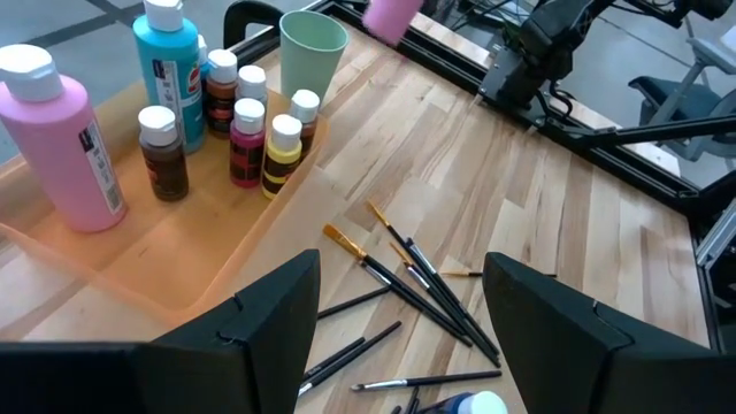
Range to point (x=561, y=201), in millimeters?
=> Roughly 564 mm.
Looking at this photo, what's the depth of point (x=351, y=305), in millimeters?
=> Roughly 365 mm.
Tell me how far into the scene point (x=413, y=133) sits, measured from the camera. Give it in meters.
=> Roughly 0.551 m.
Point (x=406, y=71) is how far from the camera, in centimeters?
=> Roughly 64.5 cm.
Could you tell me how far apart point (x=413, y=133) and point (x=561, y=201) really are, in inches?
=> Roughly 9.8 in.
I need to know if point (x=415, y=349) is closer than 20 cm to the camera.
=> Nope.
